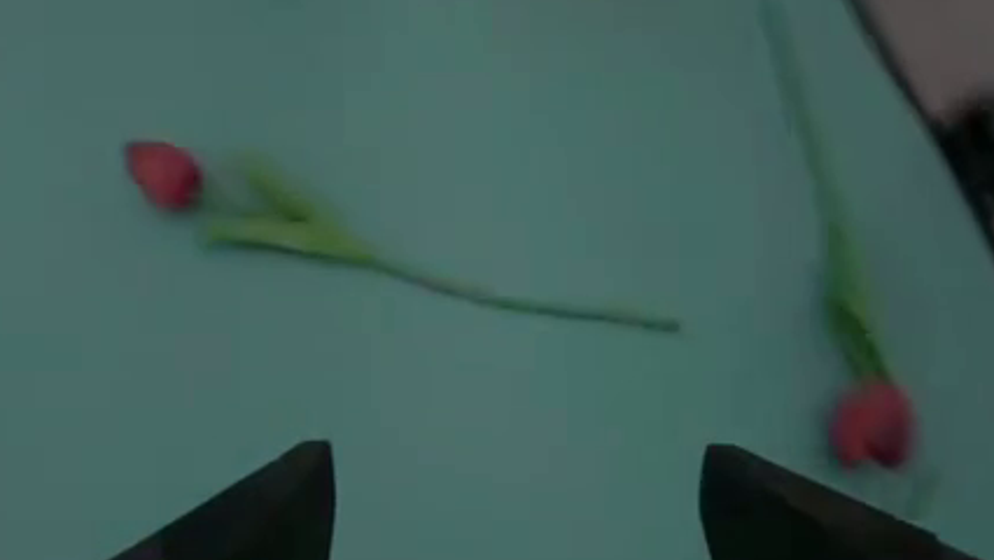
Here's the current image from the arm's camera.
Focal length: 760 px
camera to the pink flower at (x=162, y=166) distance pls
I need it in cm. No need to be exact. 43 cm
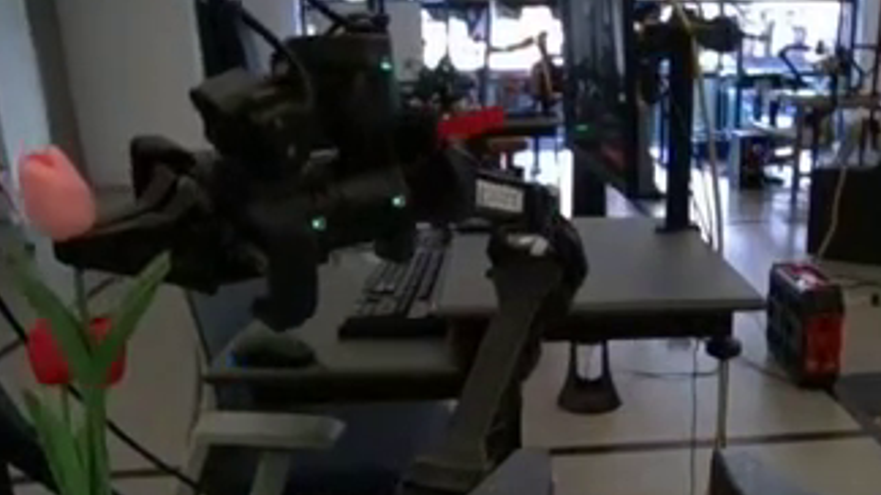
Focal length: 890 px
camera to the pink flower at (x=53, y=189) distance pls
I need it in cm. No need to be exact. 43 cm
